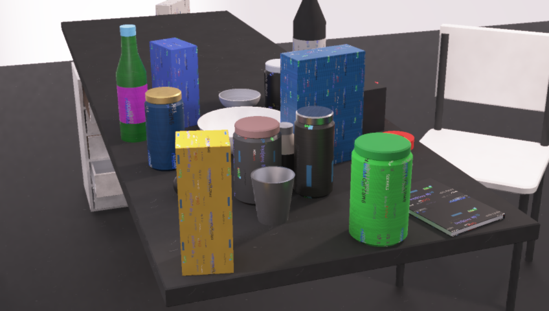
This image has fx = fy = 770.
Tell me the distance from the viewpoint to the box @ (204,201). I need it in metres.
1.02 meters

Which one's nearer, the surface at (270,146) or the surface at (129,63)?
The surface at (270,146)

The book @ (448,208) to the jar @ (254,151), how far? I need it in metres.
0.33 meters

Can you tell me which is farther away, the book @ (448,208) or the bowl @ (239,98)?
The bowl

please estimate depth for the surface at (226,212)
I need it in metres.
1.03 meters

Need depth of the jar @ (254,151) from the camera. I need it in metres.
1.23 meters

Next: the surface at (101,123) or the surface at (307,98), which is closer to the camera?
The surface at (307,98)

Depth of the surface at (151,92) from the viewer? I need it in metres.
1.38 meters

